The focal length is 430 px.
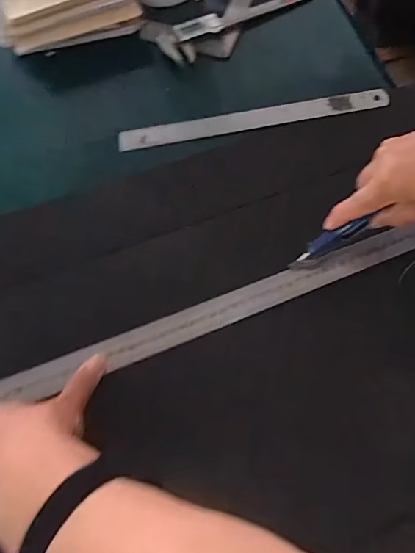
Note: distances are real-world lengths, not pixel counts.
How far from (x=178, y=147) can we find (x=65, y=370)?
25.1 centimetres

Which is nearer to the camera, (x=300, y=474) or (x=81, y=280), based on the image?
(x=300, y=474)

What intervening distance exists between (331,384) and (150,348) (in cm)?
17.0

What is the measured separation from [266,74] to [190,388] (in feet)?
1.271

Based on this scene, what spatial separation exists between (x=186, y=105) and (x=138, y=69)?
0.093m

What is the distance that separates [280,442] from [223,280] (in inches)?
6.07

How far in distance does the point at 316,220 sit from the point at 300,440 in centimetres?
20.6

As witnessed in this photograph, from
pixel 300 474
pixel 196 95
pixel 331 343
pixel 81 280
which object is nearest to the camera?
pixel 300 474

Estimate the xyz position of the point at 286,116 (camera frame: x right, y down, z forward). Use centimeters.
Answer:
(10.0, -20.0, 49.2)

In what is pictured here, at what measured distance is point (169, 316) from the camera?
457 mm

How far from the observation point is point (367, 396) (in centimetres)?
40.1

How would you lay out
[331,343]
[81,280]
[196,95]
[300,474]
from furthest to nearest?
[196,95], [81,280], [331,343], [300,474]

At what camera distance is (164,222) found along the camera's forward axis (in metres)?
0.475

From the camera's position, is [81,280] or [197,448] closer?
[197,448]

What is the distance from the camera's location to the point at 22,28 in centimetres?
51.2

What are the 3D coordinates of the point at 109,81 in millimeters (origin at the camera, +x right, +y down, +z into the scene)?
(-126, -273, 582)

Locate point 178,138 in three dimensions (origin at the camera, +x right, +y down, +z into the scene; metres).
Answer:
(-0.028, -0.171, 0.506)

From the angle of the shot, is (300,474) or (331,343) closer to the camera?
(300,474)

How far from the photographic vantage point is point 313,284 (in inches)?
17.32

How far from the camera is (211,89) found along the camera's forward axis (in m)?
0.543

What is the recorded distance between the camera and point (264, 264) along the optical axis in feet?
1.487

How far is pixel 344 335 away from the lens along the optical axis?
426 mm

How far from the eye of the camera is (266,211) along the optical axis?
0.461m
